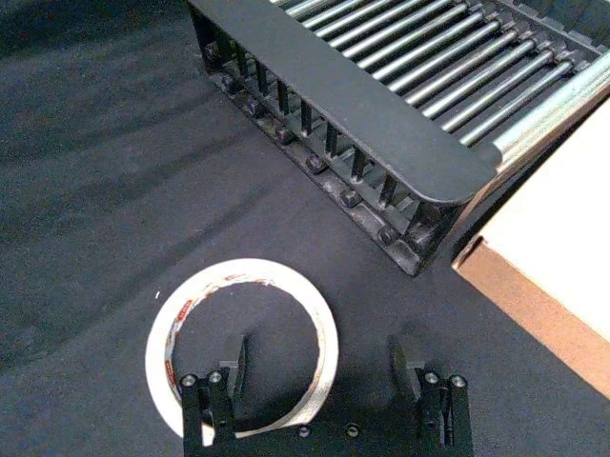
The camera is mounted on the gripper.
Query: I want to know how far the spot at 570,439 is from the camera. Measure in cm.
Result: 17cm.
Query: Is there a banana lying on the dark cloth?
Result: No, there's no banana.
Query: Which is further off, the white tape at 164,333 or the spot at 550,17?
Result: The spot at 550,17.
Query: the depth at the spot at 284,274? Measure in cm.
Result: 20cm.
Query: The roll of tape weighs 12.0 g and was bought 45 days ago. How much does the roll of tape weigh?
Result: The roll of tape weighs 12.0 g.
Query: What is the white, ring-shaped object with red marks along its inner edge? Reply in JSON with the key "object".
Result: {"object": "roll of tape"}
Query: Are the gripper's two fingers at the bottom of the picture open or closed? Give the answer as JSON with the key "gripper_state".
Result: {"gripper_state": "open"}
